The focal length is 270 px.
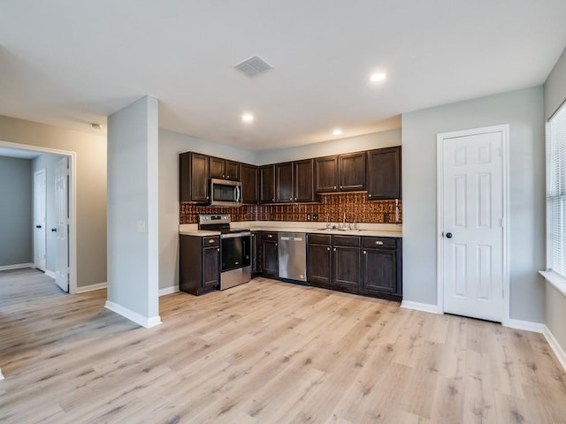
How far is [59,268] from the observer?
4.73 metres

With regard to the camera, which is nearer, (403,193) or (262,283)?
(403,193)

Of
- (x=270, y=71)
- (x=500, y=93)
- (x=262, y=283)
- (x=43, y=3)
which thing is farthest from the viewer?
(x=262, y=283)

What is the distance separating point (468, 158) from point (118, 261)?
14.8 feet

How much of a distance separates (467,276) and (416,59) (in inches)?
97.8

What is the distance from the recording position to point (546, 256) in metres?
2.73

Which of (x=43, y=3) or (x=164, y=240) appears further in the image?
(x=164, y=240)

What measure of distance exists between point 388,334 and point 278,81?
2.84m

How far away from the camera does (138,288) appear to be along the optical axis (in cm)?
318

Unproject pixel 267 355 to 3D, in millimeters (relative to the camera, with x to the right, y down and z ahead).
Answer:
(-139, 1287, 2412)

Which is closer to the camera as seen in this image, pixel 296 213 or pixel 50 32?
pixel 50 32

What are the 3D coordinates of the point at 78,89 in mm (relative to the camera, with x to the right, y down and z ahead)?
(-2186, -1308, 2877)

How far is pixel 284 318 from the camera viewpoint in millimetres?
3252

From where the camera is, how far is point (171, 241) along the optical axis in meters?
4.36

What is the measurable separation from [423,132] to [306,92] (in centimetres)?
164

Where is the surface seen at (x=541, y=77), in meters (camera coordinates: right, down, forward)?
(2.55, -1.33, 2.66)

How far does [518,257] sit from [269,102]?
327 cm

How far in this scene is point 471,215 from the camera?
3162 mm

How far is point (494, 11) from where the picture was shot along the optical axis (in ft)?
5.86

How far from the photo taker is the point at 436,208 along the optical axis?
338cm

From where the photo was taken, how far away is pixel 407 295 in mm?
3590

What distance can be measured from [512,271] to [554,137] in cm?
142

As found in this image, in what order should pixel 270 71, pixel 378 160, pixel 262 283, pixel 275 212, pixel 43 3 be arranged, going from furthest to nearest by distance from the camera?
pixel 275 212
pixel 262 283
pixel 378 160
pixel 270 71
pixel 43 3
